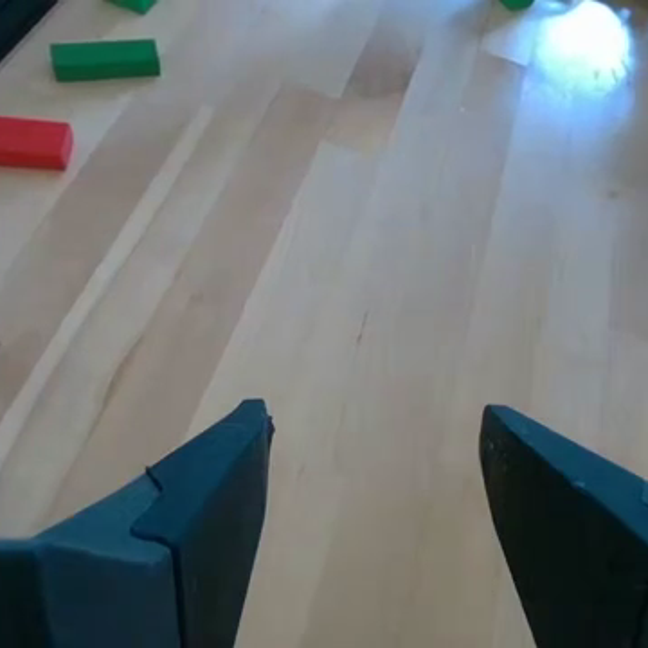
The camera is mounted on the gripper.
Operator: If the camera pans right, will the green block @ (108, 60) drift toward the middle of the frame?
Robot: No
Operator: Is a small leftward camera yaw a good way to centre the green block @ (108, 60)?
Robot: Yes
